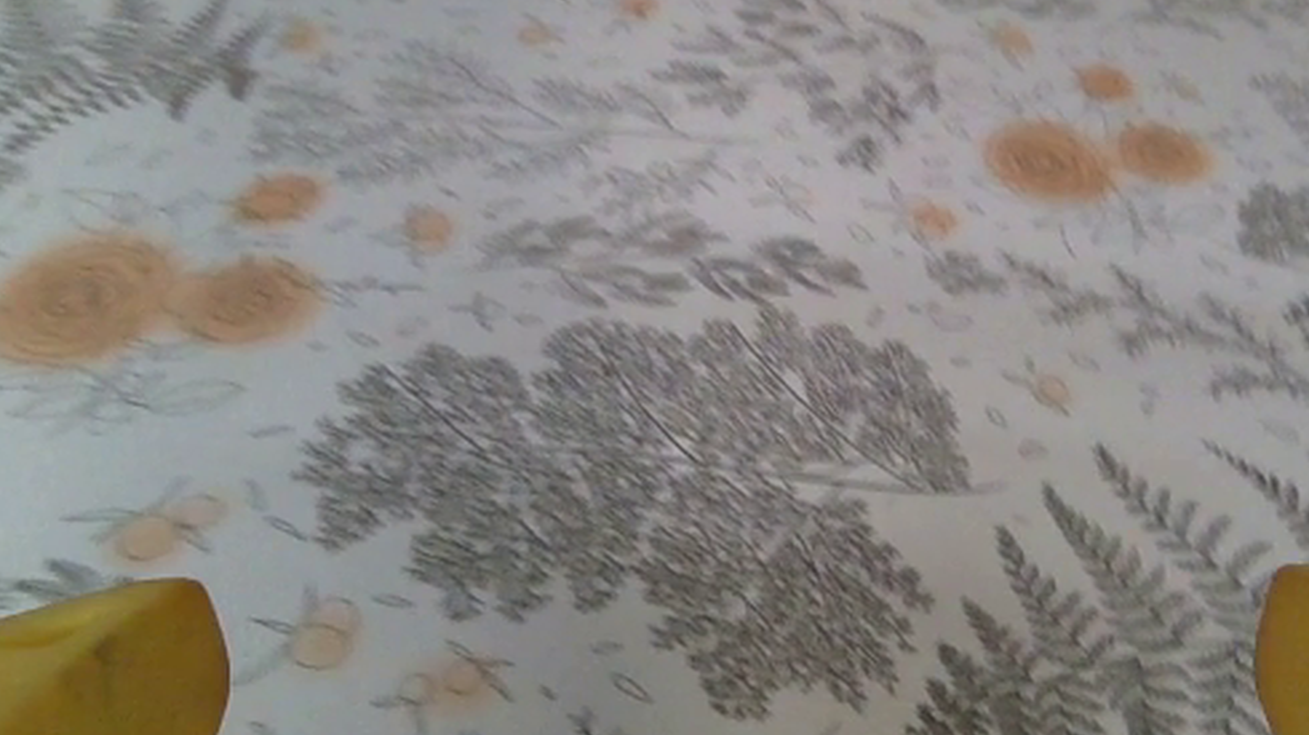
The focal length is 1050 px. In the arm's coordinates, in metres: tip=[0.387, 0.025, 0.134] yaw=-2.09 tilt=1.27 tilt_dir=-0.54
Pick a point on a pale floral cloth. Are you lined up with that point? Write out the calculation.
Pale floral cloth: pixel (735, 375)
Where the gripper would land, going straight down: below the image
Error right in the image ≈ 0.010 m
Error up in the image ≈ 0.127 m
Image right, in the arm's axes = (cos(yaw), sin(yaw)) = (cos(-2.09), sin(-2.09)) = (-0.496, -0.868)
Image up, in the arm's axes = (-sin(yaw), cos(yaw)) = (0.868, -0.496)
Move = error right × image right + error up × image up = 0.010 × (-0.496, -0.868) + 0.127 × (0.868, -0.496) = (0.105, -0.072) m
Target = tip + move = (0.387, 0.025) + (0.105, -0.072) = (0.492, -0.047) m
Distance to move = √(0.105² + (-0.072)²) = 0.127 m
Lined up (within 0.02 m)? 0.127 ≥ 0.02, so no
